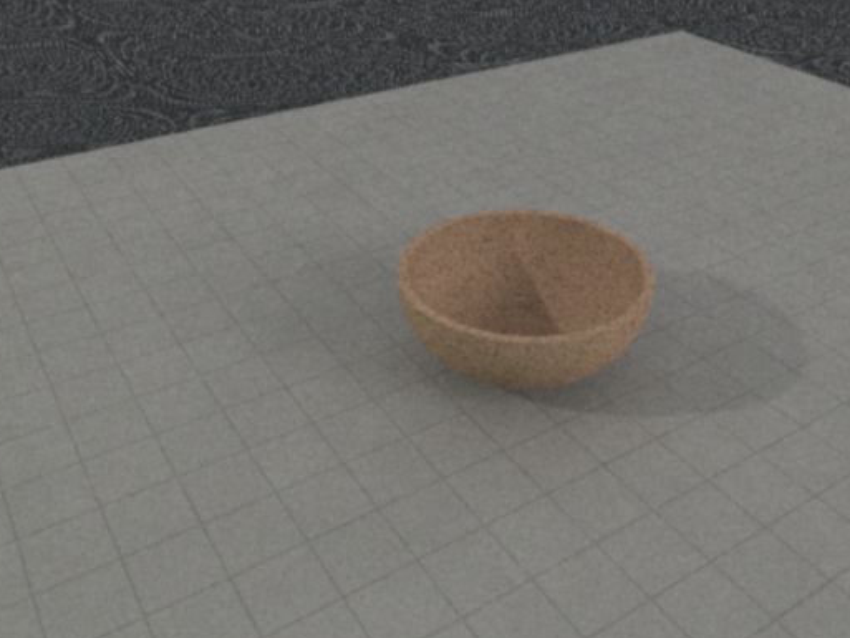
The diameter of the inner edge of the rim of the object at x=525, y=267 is 11.2 centimetres.
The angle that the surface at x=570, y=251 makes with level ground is 73°.
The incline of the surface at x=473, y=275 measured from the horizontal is 54°.
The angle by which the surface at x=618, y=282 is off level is 70°.
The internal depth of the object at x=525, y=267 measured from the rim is 4.7 centimetres.
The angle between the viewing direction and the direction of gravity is 56°.
